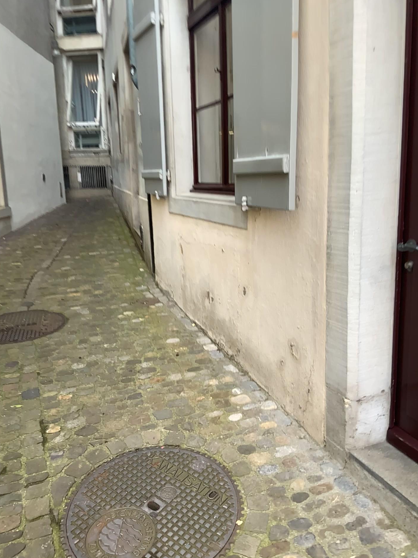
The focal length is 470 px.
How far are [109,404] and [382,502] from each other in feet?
4.69

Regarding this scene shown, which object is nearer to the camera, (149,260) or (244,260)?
(244,260)

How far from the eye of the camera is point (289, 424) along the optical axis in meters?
2.38

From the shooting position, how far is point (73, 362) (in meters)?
3.06

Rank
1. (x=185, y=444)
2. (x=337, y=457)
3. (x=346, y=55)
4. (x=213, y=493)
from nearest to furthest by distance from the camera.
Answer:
(x=346, y=55) → (x=213, y=493) → (x=337, y=457) → (x=185, y=444)

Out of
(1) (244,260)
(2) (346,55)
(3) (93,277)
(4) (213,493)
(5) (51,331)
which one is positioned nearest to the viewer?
(2) (346,55)

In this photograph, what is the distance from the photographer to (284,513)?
72.8 inches

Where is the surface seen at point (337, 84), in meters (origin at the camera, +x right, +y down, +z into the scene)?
(0.49, -0.73, 1.77)

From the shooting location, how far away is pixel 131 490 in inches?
78.3

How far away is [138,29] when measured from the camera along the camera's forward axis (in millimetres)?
3804

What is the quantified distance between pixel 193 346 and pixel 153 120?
1.94m

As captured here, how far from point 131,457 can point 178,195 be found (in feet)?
6.85

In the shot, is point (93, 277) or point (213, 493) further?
point (93, 277)

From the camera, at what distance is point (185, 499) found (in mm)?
1936

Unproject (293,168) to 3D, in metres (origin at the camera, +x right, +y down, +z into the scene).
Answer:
(0.36, -0.47, 2.03)

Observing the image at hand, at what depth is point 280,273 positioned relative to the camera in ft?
7.75

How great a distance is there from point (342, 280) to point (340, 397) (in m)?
0.53

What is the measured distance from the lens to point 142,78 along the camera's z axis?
12.7 feet

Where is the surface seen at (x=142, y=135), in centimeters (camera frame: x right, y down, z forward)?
(-57, -123, 403)

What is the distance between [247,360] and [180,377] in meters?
0.42

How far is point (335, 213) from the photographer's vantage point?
73.2 inches

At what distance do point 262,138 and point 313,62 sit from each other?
461 millimetres

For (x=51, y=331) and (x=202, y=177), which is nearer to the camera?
(x=51, y=331)
